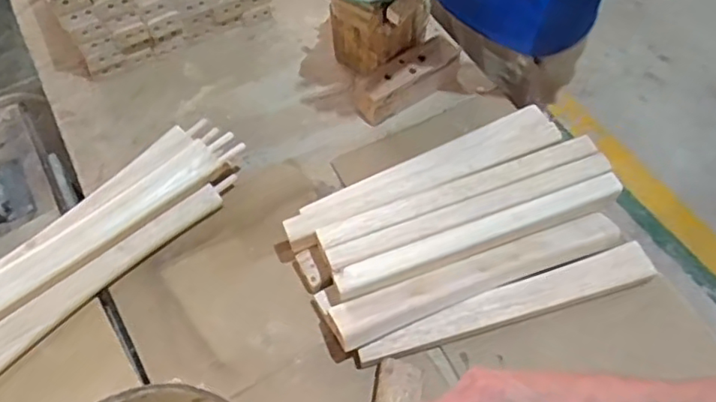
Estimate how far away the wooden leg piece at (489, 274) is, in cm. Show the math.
Edges: (334, 331), (612, 220)
Real size ≈ 34.8 cm
Size in the image = √((612 − 334)² + (331 − 220)²) = 299 px
Focal length ≈ 590 px
Distance from the camera = focal length × real size ÷ size in the image = 590 × 34.8 ÷ 299 = 68.7 cm
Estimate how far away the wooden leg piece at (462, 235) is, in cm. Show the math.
Edges: (335, 286), (621, 185)
Real size ≈ 35.8 cm
Size in the image = √((621 − 335)² + (286 − 185)²) = 303 px
Distance from the camera = focal length × real size ÷ size in the image = 590 × 35.8 ÷ 303 = 69.7 cm
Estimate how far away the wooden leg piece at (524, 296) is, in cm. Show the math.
Edges: (357, 356), (649, 258)
Real size ≈ 37.1 cm
Size in the image = √((649 − 357)² + (356 − 258)²) = 308 px
Distance from the camera = focal length × real size ÷ size in the image = 590 × 37.1 ÷ 308 = 71.1 cm
